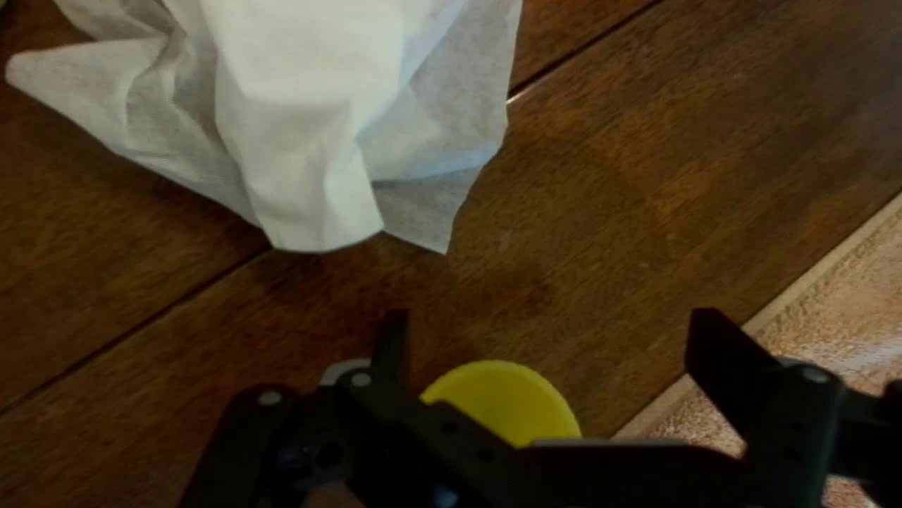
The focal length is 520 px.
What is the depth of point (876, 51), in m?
0.244
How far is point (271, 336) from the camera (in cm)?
15.8
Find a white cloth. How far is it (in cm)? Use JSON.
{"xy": [311, 108], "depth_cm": 10.9}
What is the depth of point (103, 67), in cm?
11.7
